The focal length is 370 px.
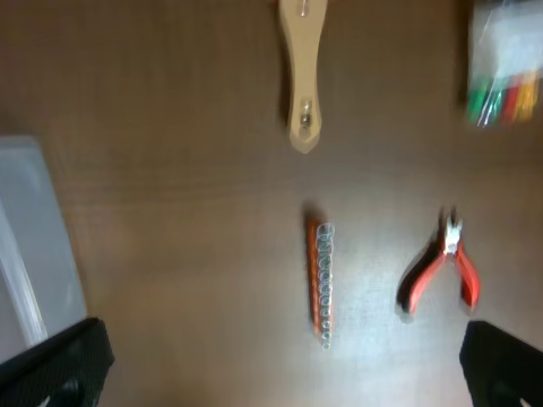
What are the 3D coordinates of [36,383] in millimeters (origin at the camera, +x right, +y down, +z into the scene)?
(-44, 34, 70)

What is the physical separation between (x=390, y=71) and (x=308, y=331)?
253 mm

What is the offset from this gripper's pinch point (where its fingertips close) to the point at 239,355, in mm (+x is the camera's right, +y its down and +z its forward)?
(-34, 115, 267)

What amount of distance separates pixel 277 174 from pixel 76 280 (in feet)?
0.636

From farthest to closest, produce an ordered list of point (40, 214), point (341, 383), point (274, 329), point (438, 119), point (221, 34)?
point (341, 383) → point (274, 329) → point (438, 119) → point (40, 214) → point (221, 34)

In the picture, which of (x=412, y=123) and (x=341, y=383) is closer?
(x=412, y=123)

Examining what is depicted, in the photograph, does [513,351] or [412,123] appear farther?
[412,123]

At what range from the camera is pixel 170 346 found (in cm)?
34.8

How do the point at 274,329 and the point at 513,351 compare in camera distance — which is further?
the point at 274,329

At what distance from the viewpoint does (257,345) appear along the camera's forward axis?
36.1 cm

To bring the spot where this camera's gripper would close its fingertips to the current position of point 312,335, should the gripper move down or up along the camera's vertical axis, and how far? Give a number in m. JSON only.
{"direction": "down", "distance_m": 0.097}

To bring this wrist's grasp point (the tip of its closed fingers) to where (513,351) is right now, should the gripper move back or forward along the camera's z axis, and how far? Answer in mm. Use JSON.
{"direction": "back", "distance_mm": 22}

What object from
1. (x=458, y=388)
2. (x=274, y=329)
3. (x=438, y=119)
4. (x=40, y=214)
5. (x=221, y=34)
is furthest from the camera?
(x=458, y=388)

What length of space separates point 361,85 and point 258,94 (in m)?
0.086

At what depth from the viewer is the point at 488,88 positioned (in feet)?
0.956

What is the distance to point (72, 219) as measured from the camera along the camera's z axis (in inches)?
11.82

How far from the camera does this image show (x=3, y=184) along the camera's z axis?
11.23 inches

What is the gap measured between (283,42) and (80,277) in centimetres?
25.6

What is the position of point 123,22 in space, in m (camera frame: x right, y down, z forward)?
(-0.106, -0.131, 0.265)

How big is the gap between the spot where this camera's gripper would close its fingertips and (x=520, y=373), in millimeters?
53

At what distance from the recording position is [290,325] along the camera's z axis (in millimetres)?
359

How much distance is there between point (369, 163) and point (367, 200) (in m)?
0.034

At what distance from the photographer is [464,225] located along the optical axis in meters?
0.353

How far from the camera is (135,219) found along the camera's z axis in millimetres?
307

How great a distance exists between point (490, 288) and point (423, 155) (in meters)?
0.174

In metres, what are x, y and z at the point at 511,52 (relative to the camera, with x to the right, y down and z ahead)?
(0.183, -0.115, 0.272)

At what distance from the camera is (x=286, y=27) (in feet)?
0.872
